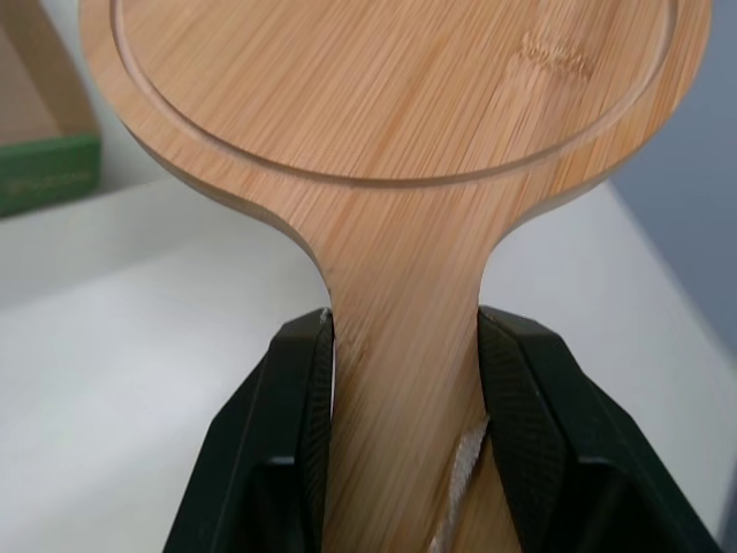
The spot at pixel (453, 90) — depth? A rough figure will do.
12 cm
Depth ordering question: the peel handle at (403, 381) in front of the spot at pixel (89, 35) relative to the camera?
Yes
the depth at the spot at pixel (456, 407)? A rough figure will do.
9 cm
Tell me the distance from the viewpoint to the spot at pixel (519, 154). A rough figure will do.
11 cm
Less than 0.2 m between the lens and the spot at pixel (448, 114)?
Yes
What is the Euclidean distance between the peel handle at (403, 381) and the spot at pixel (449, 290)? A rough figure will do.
2 cm
